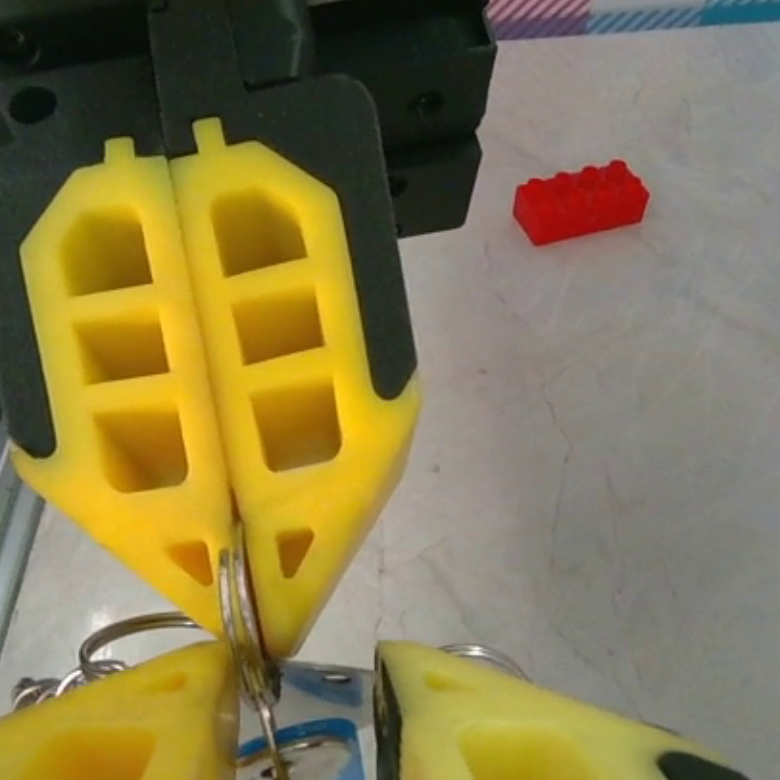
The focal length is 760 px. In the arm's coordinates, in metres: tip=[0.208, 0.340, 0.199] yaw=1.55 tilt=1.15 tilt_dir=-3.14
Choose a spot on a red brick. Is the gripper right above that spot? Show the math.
Red brick: at (581, 204)
Going straight down, the gripper lands at: (308, 681)
Gap right in the image ≈ 0.140 m
Gap up in the image ≈ 0.305 m
Image right, in the arm's axes = (cos(yaw), sin(yaw)) = (cos(1.55), sin(1.55)) = (0.021, 1.000)
Image up, in the arm's axes = (-sin(yaw), cos(yaw)) = (-1.000, 0.021)
Move = gap right × image right + gap up × image up = 0.140 × (0.021, 1.000) + 0.305 × (-1.000, 0.021) = (-0.302, 0.146) m
Target = tip + move = (0.208, 0.340) + (-0.302, 0.146) = (-0.094, 0.486) m
Distance to move = √((-0.302)² + 0.146²) = 0.335 m
Lined up (within 0.02 m)? 0.335 ≥ 0.02, so no
